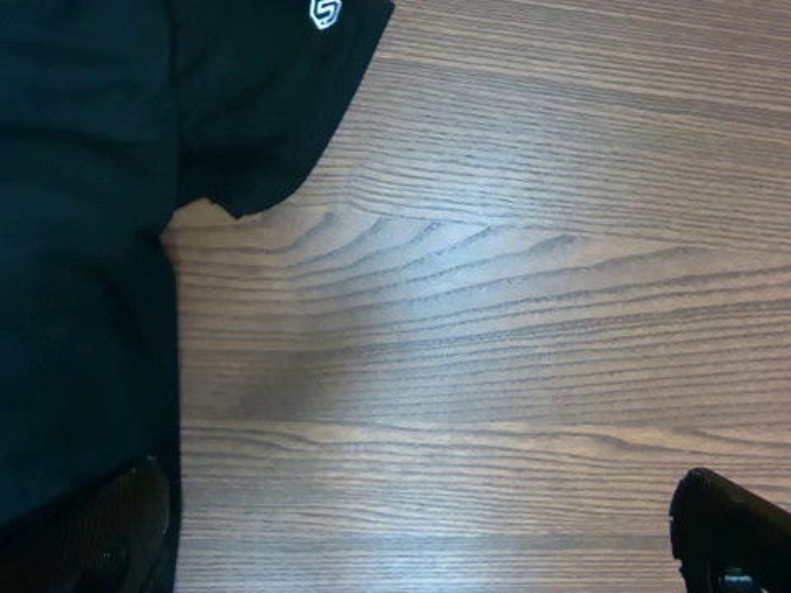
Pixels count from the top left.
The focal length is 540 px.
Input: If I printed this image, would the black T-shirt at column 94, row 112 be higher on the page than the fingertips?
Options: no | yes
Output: yes
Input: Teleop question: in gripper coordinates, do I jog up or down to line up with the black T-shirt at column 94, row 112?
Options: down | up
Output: up
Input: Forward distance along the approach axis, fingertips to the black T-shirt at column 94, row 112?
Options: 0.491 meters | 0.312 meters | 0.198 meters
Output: 0.198 meters
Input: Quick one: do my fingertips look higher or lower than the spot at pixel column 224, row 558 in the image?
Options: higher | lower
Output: higher
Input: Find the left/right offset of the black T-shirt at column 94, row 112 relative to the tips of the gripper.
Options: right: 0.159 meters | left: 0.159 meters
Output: left: 0.159 meters
